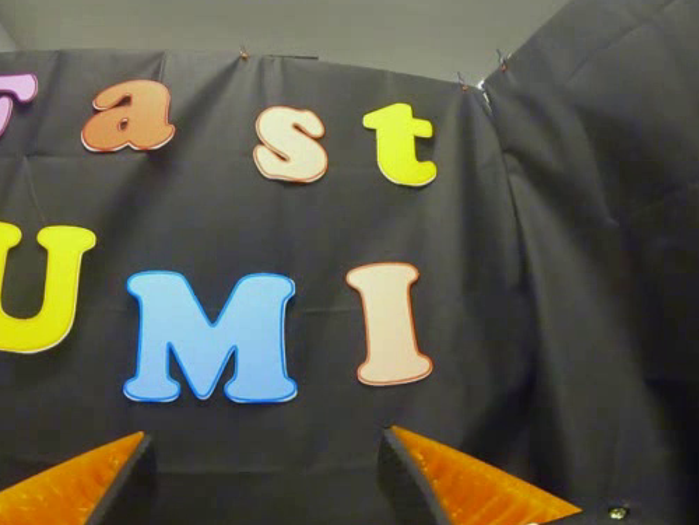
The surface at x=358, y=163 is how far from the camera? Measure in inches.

44.2 inches

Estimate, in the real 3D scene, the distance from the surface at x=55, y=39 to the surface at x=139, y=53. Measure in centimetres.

194.0 centimetres

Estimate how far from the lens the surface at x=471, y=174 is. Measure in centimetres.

117.9 centimetres

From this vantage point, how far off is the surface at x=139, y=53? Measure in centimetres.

102.6 centimetres

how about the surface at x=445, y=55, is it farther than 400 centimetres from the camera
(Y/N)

N

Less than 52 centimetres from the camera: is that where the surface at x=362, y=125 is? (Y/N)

N

